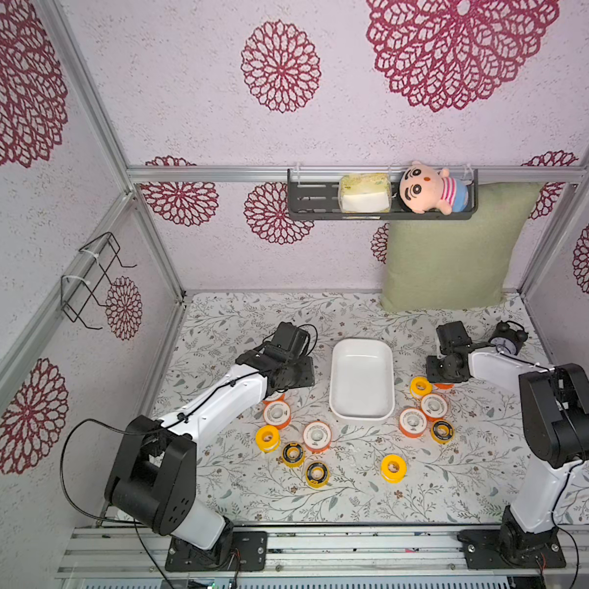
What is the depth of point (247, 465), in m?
0.874
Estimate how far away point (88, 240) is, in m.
0.827
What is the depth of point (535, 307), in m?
1.254
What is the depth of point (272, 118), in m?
0.863
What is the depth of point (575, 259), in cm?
104.6
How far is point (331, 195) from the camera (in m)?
0.942
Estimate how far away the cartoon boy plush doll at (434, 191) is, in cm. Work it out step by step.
Real size: about 17.3 cm
Endpoints: (399, 181), (468, 201)
Size in pixels = sqrt((468 - 399)^2 + (201 - 181)^2) = 72 px
Focal length: about 370 px
Distance = focal length * real size / size in pixels = 370 * 17.3 / 72 = 88.9 cm
